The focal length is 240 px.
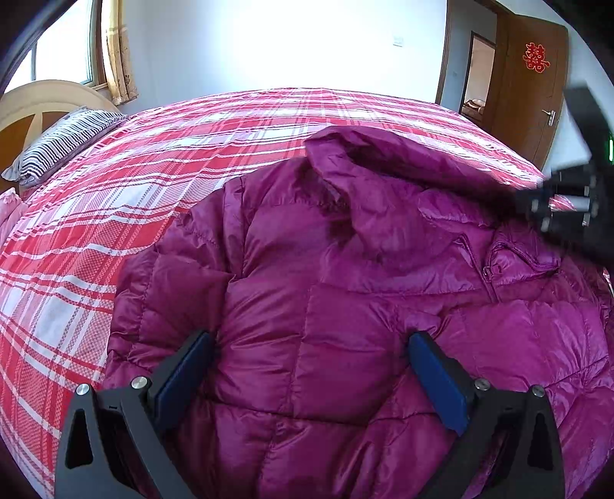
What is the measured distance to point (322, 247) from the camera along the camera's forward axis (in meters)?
0.13

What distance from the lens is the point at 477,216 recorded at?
15.7 centimetres

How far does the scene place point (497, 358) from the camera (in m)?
0.09

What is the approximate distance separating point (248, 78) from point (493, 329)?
2.08 meters

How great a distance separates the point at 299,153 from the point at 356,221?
169 mm

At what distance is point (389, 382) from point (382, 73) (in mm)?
2191

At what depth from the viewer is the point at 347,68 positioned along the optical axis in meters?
1.39

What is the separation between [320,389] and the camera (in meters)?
0.09

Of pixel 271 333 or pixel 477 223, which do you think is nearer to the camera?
pixel 271 333

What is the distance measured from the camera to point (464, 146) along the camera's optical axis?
372 millimetres

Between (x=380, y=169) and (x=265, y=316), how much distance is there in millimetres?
128

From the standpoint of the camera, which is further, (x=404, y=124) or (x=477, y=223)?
(x=404, y=124)

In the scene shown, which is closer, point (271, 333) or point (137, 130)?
point (271, 333)

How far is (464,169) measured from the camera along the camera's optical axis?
152mm

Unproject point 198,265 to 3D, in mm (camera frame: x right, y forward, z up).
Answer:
(-62, 123, 0)

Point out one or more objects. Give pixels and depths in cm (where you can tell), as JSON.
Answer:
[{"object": "curved headboard", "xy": [31, 104]}, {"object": "striped pillow", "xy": [65, 142]}, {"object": "purple quilted puffer jacket", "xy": [345, 276], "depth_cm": 11.9}, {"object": "brown door", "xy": [530, 96]}]

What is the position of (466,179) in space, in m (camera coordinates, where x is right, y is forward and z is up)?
(0.129, 0.154, 0.070)

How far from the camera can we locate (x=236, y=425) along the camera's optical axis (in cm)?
7.9
